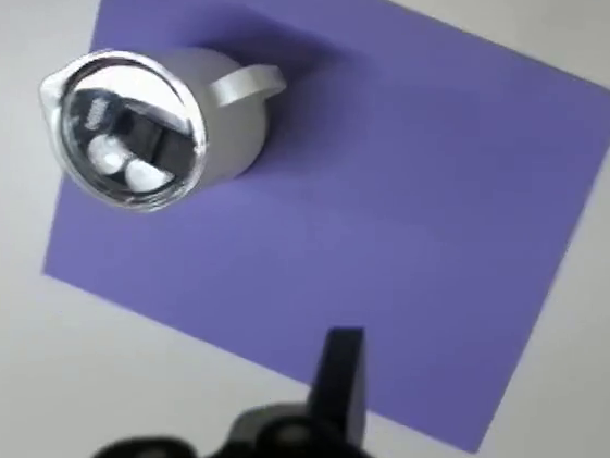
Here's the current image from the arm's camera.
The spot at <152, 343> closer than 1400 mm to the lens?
Yep.
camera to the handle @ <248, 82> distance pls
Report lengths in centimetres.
Approx. 43.2 cm.
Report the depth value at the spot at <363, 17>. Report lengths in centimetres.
Approx. 48.4 cm.
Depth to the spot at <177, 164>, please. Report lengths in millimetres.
Approx. 437 mm.
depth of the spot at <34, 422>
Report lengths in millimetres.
Approx. 632 mm.
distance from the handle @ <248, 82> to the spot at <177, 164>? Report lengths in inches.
Approx. 2.2 in.
